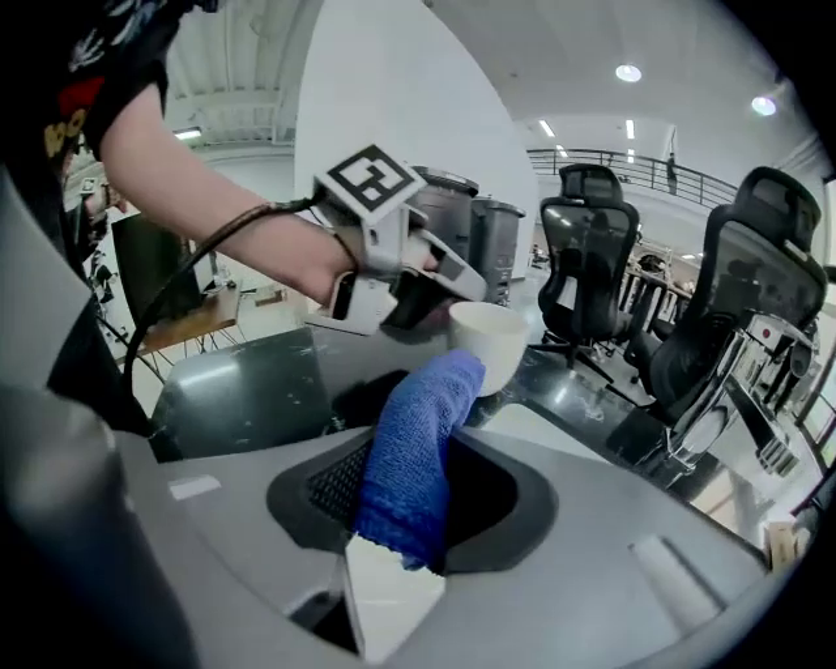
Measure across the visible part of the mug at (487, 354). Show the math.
Real span ≈ 9.9 cm
Edges: (487, 303), (487, 396)
Span in the image = 396 - 303 = 93 px
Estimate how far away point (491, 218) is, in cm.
134.5
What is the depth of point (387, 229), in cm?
13.2
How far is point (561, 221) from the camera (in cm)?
74.6
